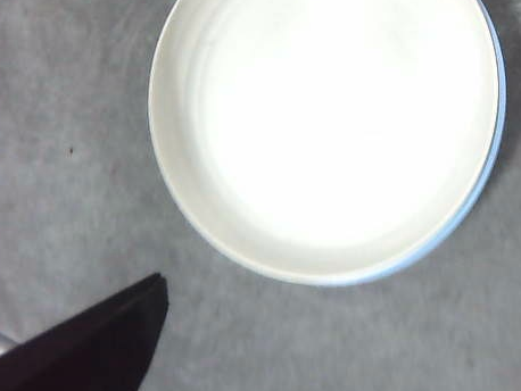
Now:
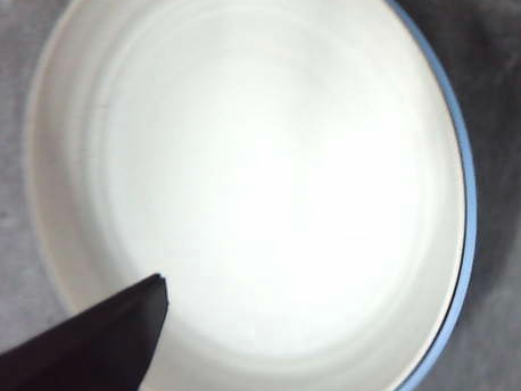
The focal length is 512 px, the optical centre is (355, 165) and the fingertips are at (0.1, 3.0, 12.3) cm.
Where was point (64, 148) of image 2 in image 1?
[176, 78]
